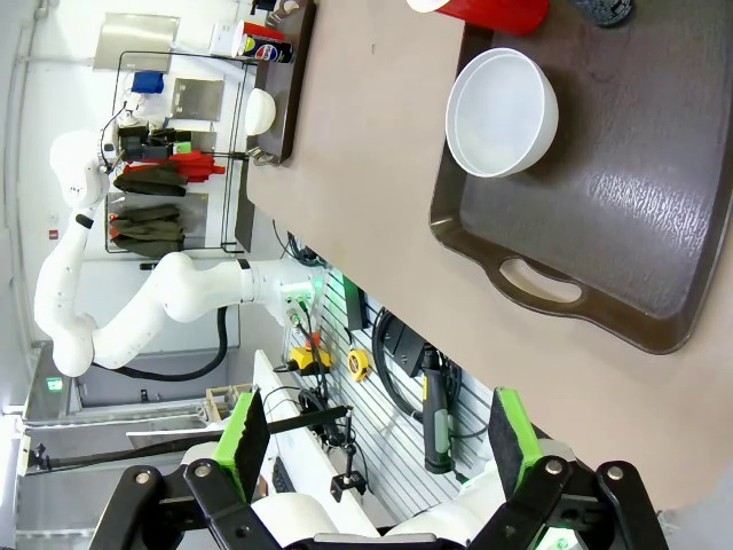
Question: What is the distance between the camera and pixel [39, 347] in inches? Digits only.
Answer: 135.4

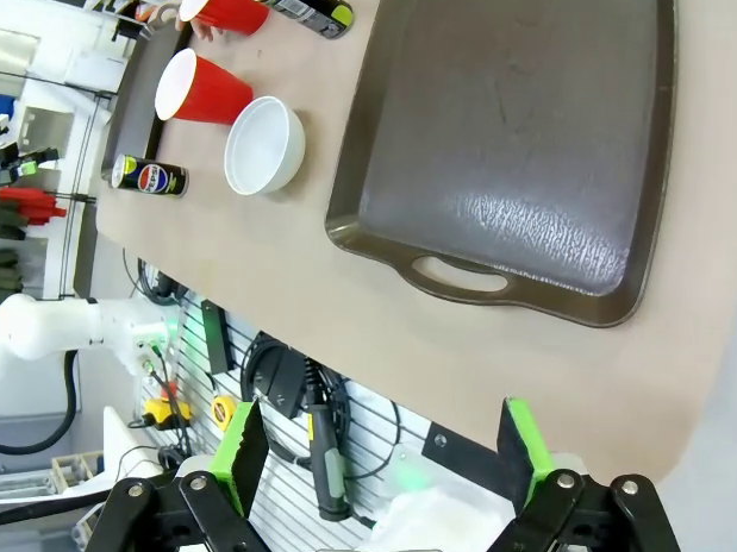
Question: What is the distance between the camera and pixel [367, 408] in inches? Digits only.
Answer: 23.0

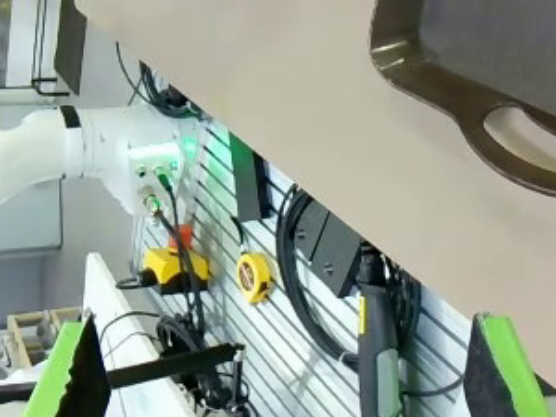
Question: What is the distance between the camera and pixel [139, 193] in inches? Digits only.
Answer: 42.0

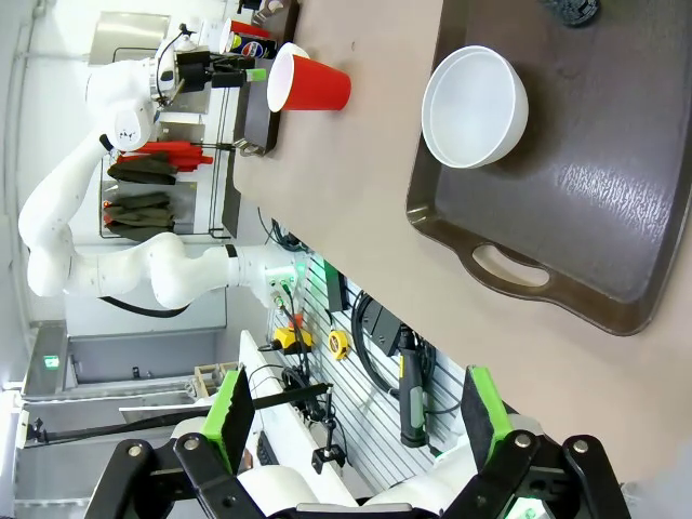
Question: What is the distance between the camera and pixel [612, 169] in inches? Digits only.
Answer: 9.9

